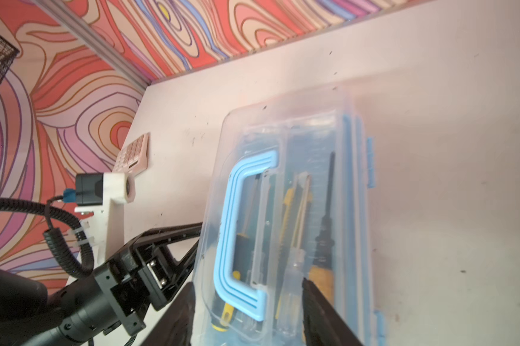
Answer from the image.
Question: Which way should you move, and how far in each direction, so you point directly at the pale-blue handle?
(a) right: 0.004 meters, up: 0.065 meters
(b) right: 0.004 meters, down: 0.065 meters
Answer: (b)

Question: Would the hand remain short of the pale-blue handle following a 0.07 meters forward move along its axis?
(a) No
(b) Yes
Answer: (a)

